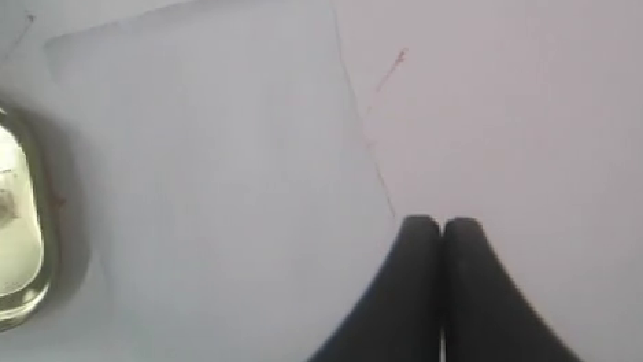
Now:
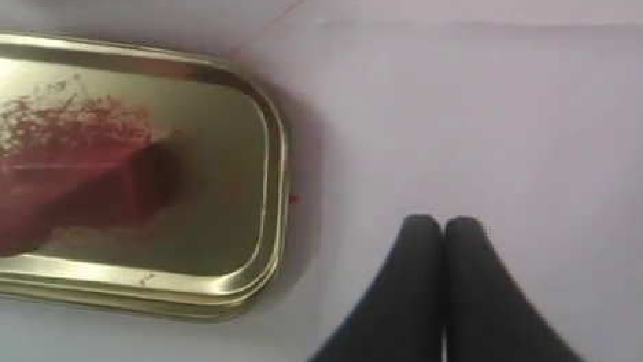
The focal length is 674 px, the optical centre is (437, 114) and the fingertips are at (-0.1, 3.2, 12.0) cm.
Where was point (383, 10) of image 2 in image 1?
[92, 20]
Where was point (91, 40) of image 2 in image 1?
out of view
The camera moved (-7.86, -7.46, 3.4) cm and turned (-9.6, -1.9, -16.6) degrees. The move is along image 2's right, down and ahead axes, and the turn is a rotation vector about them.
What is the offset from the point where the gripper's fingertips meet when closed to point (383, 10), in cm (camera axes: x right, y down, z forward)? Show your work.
Same point in image 1: (92, 20)
Lens distortion: small
Without the rotation = (92, 20) rotated by (9.6, 1.9, 16.6) degrees = (162, -192)
Parallax in x = 162 - 383 = -221 px
Pixels from centre = 162 - 437 = -275 px
Depth = (focal length × move right - pixels from centre × move ahead) / parallax = (674 × (-7.86) - (-275) × 3.4) / (-221) = (-5297.64 - (-935)) / (-221) = -4362.64 / (-221) = 19.7 cm
Right of the camera = (x - centre x) × depth / focal length = (383 - 437) × 19.7 / 674 = -1.6 cm
Down from the camera = (y - centre y) × depth / focal length = (10 - 114) × 19.7 / 674 = -3.0 cm
Offset = (right, down, depth) - fingertips = (-1.6, -3.0, 19.7) - (-0.1, 3.2, 12.0) = (-1.5, -6.2, 7.7) cm
Would closing now pinch that exact spot? no
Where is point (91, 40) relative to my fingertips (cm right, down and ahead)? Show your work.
Same point in image 1: out of view, so can't triangulate
Depth by eye ≈ 21.1 cm
Right of the camera = (x - centre x) × depth / focal length = (91 - 437) × 21.1 / 674 = -10.8 cm
Down from the camera = (y - centre y) × depth / focal length = (40 - 114) × 21.1 / 674 = -2.3 cm
Offset = (right, down, depth) - fingertips = (-10.8, -2.3, 21.1) - (-0.1, 3.2, 12.0) = (-10.7, -5.5, 9.1) cm
Would closing now pinch that exact spot? no
